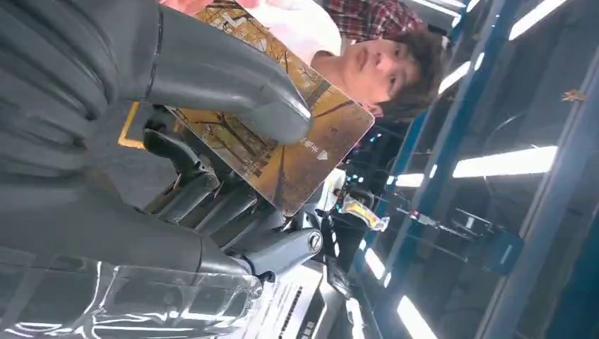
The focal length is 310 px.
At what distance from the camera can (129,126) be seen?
1.896 meters

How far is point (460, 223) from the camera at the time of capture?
1.938 metres

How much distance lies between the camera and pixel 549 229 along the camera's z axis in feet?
6.444

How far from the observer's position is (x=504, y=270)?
1770mm

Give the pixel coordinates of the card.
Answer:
[297, 152]
